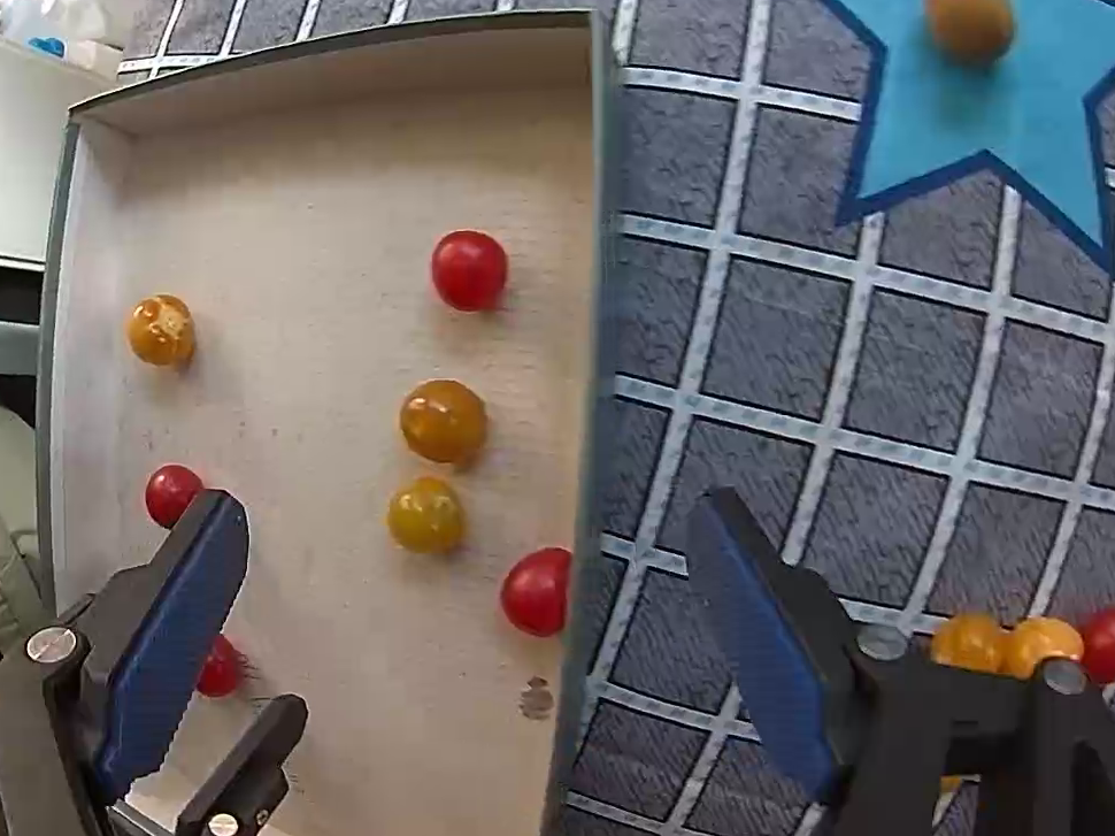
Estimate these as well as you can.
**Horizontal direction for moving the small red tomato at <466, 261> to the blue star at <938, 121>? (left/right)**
right

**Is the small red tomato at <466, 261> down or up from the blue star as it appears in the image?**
down

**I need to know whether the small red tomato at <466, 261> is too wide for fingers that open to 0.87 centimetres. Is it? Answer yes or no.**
yes

